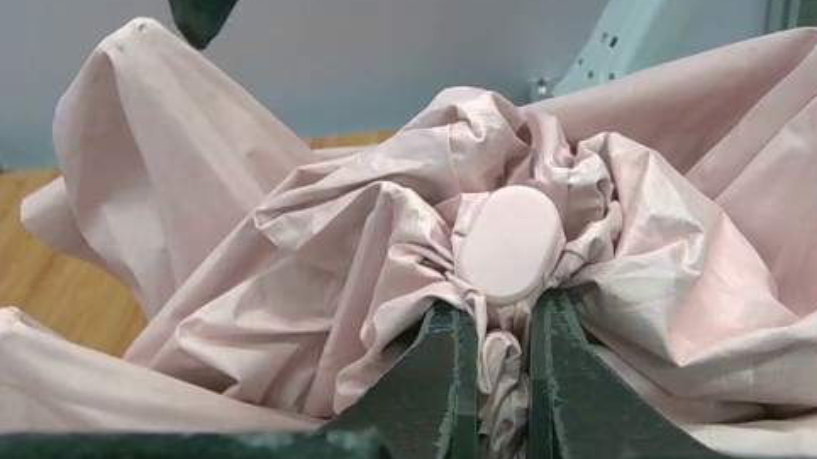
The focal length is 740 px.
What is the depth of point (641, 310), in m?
0.131
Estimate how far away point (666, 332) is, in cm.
13.1
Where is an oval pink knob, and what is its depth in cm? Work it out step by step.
Position in the image: (514, 243)
Edges: (484, 294), (541, 192)
Size in the image = √((541 − 484)² + (294 − 192)²) = 117 px
Real size ≈ 2.1 cm
Depth = focal length × real size / size in the image = 740 × 2.1 / 117 = 13.3 cm
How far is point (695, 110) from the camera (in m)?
0.180
